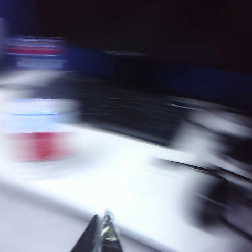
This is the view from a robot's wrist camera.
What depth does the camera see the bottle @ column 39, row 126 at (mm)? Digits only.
354

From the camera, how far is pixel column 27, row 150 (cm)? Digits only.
37.6

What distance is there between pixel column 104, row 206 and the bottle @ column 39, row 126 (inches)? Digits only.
6.0

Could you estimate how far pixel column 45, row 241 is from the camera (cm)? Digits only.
33.2

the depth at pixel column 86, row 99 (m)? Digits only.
0.583

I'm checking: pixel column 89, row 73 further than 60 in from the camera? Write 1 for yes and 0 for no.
0

